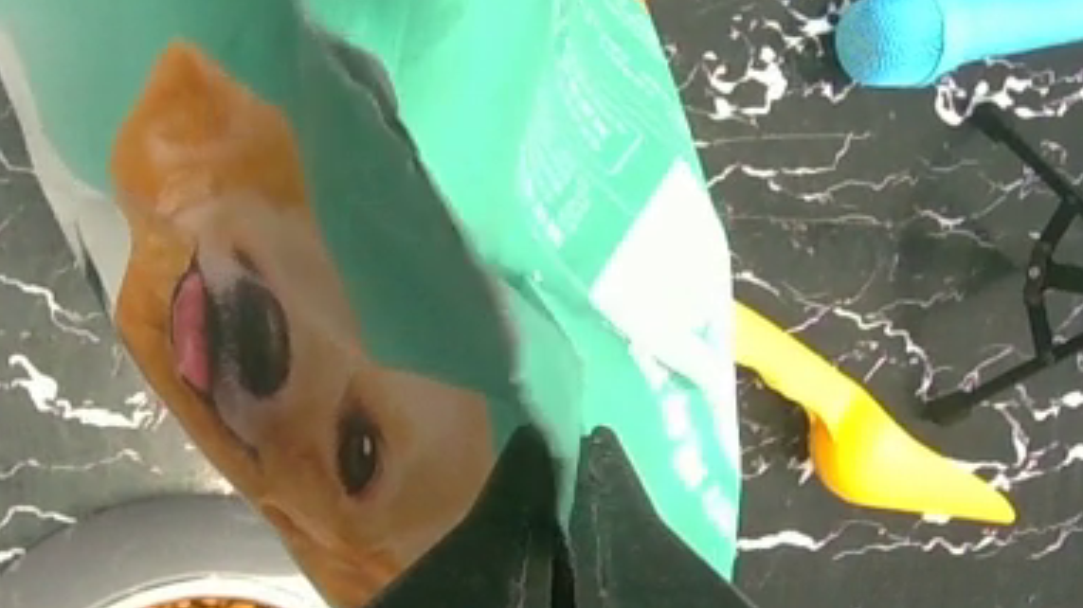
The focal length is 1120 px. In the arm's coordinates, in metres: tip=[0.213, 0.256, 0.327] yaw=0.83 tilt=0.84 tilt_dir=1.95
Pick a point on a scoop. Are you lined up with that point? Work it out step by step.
Scoop: at (862, 447)
Where the gripper would land, going straight down: (220, 252)
Offset right in the image ≈ 0.273 m
Offset up in the image ≈ -0.094 m
Image right, in the arm's axes = (cos(yaw), sin(yaw)) = (cos(0.83), sin(0.83)) = (0.675, 0.738)
Image up, in the arm's axes = (-sin(yaw), cos(yaw)) = (-0.738, 0.675)
Move = offset right × image right + offset up × image up = 0.273 × (0.675, 0.738) + (-0.094) × (-0.738, 0.675) = (0.254, 0.138) m
New position = tip + move = (0.213, 0.256) + (0.254, 0.138) = (0.467, 0.394) m
Length of the move = √(0.254² + 0.138²) = 0.289 m
Lined up (within 0.02 m)? 0.289 ≥ 0.02, so no
